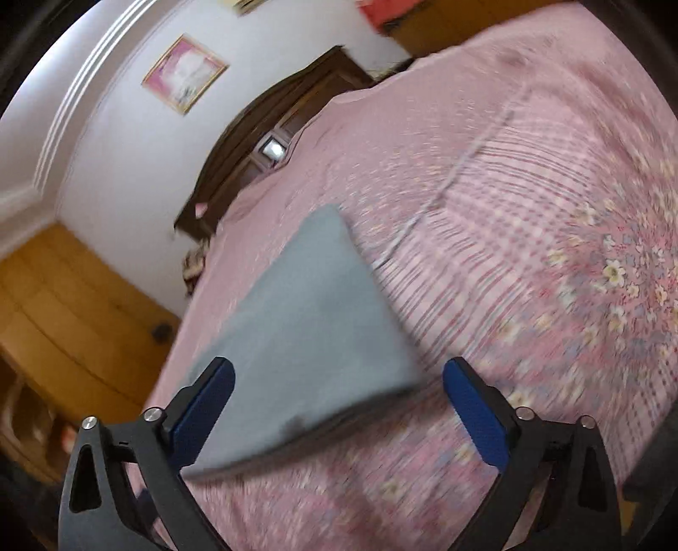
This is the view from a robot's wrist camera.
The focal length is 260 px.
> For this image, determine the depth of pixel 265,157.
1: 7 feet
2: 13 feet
1
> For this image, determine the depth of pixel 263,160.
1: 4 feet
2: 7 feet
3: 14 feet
2
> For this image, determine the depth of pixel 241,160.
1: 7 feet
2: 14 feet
1
